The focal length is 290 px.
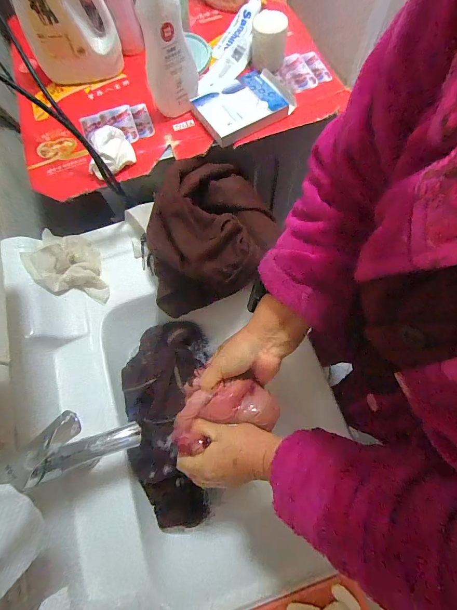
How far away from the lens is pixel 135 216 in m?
0.563

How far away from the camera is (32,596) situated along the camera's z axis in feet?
1.211

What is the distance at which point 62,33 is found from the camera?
55.5 centimetres

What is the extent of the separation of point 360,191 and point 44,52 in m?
0.690

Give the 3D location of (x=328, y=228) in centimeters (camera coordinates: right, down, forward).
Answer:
(9.9, -7.6, 28.7)

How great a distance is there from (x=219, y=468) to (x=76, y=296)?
16.49 inches

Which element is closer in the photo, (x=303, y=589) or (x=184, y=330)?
(x=303, y=589)

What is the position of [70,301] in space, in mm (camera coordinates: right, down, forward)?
(-300, -6, 554)

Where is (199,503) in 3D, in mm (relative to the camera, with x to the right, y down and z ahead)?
(-52, 349, 511)

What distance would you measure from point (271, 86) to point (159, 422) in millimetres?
671

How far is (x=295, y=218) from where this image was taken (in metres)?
0.320

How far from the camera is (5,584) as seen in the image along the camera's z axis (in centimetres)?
23.8

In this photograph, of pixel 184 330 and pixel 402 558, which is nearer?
pixel 402 558

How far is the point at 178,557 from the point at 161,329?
0.386 m

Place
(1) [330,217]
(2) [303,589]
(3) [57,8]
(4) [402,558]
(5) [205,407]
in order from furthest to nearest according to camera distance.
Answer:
1. (3) [57,8]
2. (2) [303,589]
3. (5) [205,407]
4. (1) [330,217]
5. (4) [402,558]

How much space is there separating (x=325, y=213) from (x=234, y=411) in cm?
24.5

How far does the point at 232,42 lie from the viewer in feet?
2.096

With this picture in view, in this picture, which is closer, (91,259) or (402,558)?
(402,558)

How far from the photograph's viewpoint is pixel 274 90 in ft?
1.864

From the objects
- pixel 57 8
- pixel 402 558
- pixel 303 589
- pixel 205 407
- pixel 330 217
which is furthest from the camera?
pixel 57 8

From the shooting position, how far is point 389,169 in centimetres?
22.0

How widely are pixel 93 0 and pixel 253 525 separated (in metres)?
0.968

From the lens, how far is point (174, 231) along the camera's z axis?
473 mm
